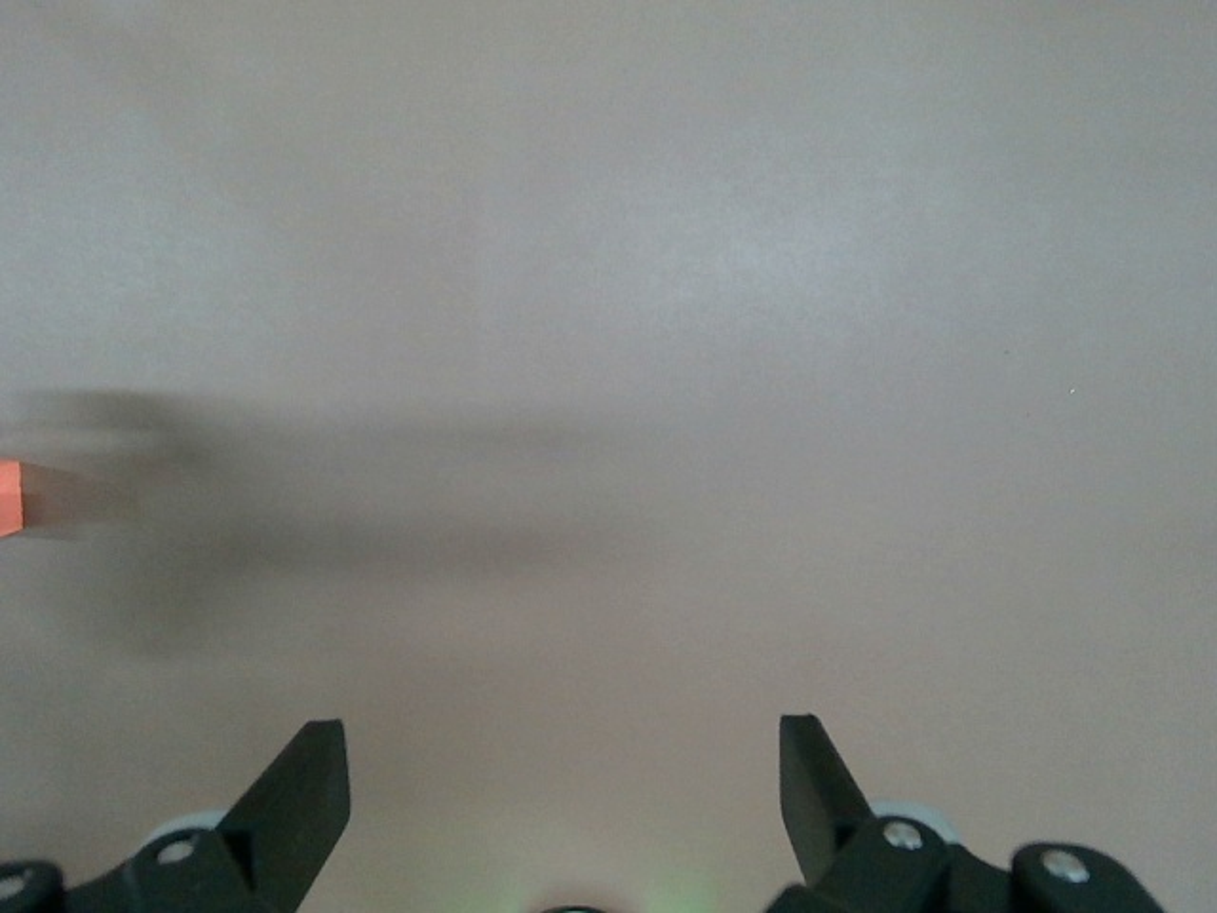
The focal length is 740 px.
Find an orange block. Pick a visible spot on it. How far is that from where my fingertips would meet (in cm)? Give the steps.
Where the fingertips would meet: at (564, 727), depth ~ 16.4 cm
Orange block: at (16, 497), depth ~ 65.2 cm
Forward = object depth - fingertip depth = 65.2 - 16.4 = 48.8 cm
Right of the fingertips ~ -52.3 cm
Down from the fingertips ~ -2.6 cm
Distance = sqrt(forward**2 + right**2 + down**2) = sqrt(48.8**2 + (-52.3)**2 + (-2.6)**2) = 71.6 cm
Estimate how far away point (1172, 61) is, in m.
0.568
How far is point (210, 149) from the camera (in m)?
0.602
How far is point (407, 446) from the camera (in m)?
0.642
